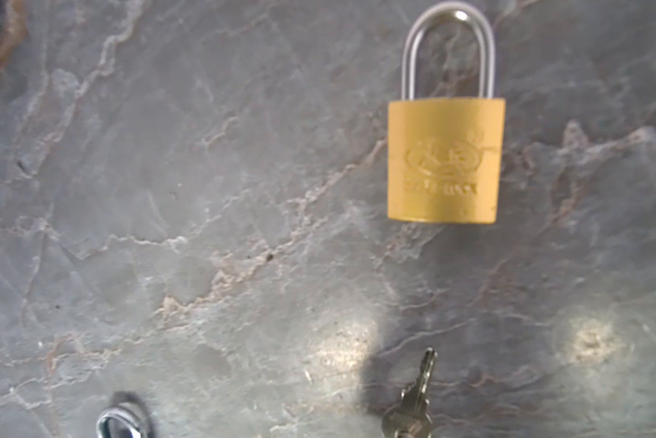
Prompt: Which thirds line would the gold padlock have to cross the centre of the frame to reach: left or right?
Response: left

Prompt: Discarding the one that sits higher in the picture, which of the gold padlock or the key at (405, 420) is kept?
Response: the key

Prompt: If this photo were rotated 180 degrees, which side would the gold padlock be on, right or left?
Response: left

